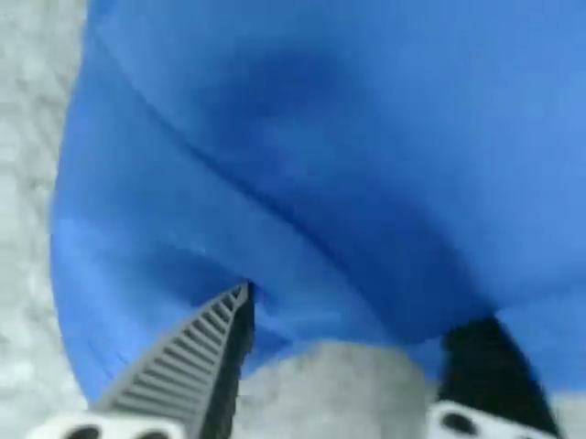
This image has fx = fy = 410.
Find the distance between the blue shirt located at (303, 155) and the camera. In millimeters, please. about 125 millimeters
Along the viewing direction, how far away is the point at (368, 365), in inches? about 6.1 inches
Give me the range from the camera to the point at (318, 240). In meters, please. about 0.133 meters
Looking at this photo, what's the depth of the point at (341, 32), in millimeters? about 116 millimeters
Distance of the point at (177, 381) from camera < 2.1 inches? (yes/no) no
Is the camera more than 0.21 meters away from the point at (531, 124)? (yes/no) no
